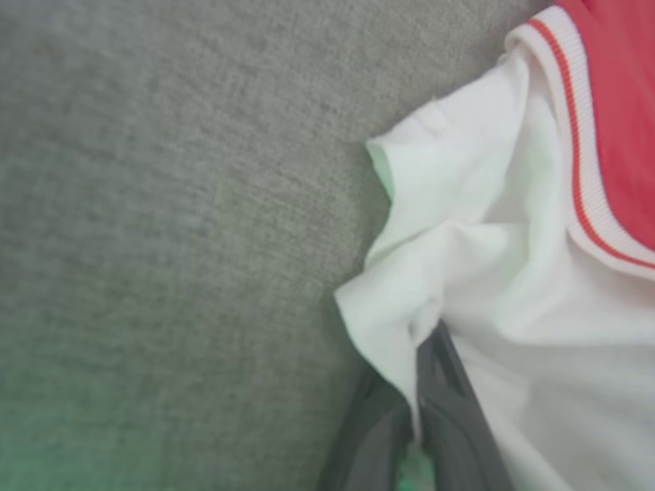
Please report the distance between the lens and pixel (158, 467). Answer in mm.
Answer:
64 millimeters
What's the depth to pixel (326, 239)? Answer in mm.
Answer:
80 millimeters
How far away from the viewer does pixel (284, 219) sit? Answer in mm.
Answer:
77 millimeters
